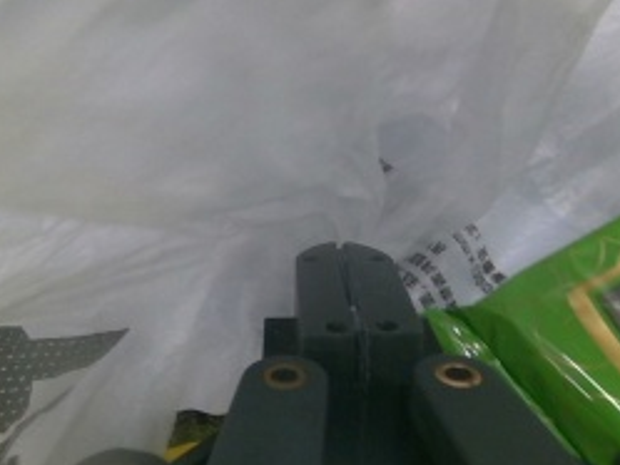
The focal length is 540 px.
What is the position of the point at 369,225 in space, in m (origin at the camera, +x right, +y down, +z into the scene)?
(0.015, -0.002, 0.138)

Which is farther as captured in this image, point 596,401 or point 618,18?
point 618,18

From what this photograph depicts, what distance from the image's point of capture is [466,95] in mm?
163

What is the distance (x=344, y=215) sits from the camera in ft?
0.469

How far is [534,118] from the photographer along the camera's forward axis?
146 mm

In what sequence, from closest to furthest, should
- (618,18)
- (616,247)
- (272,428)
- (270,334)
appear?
(272,428), (270,334), (616,247), (618,18)

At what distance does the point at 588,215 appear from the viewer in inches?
5.44

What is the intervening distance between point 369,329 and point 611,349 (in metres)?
0.053

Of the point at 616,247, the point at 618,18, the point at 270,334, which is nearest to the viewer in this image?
the point at 270,334

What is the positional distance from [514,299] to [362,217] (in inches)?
1.77

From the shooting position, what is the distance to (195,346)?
0.395ft

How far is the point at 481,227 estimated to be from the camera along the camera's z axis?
127mm

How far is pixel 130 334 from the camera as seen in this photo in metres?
0.125

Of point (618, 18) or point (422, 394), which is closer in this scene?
point (422, 394)

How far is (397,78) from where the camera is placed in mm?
166

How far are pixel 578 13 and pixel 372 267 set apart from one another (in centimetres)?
12.0

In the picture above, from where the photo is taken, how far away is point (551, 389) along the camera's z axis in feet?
0.330

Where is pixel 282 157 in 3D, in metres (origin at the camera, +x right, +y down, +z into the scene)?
(-0.008, -0.022, 0.161)

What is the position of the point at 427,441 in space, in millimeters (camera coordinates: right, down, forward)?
(14, 26, 66)

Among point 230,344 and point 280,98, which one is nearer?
point 230,344

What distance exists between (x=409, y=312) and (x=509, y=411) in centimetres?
2.2
